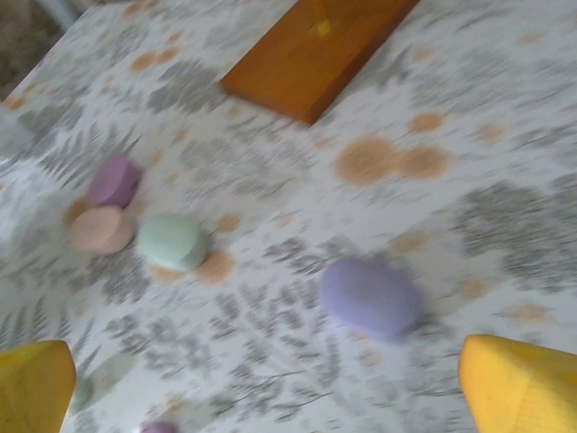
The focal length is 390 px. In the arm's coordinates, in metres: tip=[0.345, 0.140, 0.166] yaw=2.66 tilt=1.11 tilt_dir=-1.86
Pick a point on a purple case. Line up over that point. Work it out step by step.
Purple case: pixel (116, 179)
Spot straight below the gripper: (367, 430)
Error right in the image ≈ -0.194 m
Error up in the image ≈ 0.216 m
Image right, in the arm's axes = (cos(yaw), sin(yaw)) = (cos(2.66), sin(2.66)) = (-0.886, 0.463)
Image up, in the arm's axes = (-sin(yaw), cos(yaw)) = (-0.463, -0.886)
Move = error right × image right + error up × image up = -0.194 × (-0.886, 0.463) + 0.216 × (-0.463, -0.886) = (0.072, -0.281) m
Goal = tip + move = (0.345, 0.140) + (0.072, -0.281) = (0.417, -0.141) m
Distance to move = √(0.072² + (-0.281)²) = 0.290 m
Lined up to begin with (within 0.02 m)? 0.290 ≥ 0.02, so no
